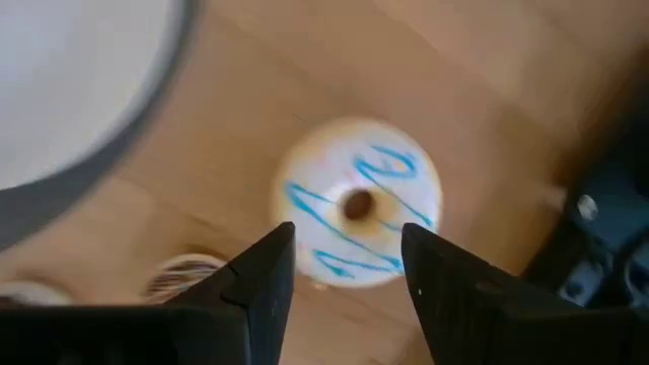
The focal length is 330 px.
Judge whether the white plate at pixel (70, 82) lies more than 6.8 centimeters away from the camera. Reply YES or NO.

YES

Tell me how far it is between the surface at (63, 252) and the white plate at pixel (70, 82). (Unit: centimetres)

around 8.7 centimeters

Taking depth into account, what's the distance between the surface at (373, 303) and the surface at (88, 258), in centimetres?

around 15.9 centimeters

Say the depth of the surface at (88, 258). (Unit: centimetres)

around 16.8 centimeters

